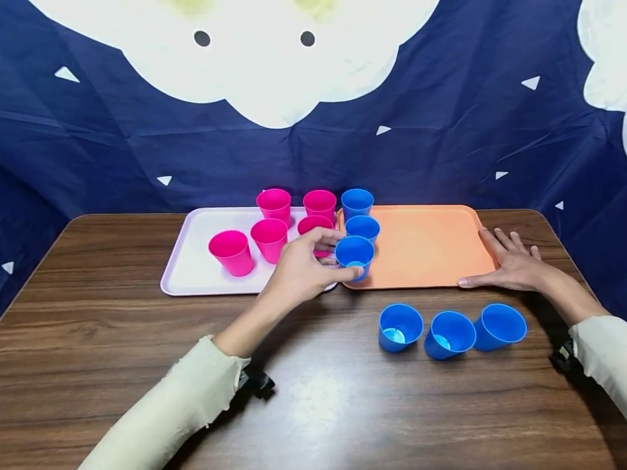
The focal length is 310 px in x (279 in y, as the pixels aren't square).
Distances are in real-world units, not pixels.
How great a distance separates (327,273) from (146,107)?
377mm

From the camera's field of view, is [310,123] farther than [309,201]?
No

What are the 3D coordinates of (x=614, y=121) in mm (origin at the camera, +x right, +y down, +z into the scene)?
(491, -207, 442)

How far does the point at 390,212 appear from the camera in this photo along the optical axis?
666 millimetres

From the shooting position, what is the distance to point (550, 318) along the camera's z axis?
50.0 centimetres

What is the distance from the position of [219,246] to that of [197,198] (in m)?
0.183

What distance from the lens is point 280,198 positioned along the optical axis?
58.2 cm

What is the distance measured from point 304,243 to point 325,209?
163mm

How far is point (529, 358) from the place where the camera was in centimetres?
44.9

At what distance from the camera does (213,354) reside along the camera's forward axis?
36.0 cm

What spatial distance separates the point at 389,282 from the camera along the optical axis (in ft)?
1.782

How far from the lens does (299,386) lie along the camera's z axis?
454 mm

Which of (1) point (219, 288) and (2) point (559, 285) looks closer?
(2) point (559, 285)

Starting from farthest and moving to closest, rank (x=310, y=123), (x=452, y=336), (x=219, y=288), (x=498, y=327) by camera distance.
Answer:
(x=219, y=288) → (x=310, y=123) → (x=452, y=336) → (x=498, y=327)

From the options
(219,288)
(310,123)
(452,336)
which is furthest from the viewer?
(219,288)

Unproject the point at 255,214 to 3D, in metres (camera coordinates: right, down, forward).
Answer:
(-0.126, -0.051, 0.698)

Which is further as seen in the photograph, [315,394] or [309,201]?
[309,201]

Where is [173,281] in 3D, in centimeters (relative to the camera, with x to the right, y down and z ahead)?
(-23.8, 8.8, 56.6)

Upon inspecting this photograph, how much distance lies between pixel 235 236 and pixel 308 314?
0.187 meters

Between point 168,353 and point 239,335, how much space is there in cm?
17.8

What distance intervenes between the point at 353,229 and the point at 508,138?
1.077ft

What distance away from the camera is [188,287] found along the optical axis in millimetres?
562

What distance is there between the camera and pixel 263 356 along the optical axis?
1.575 ft
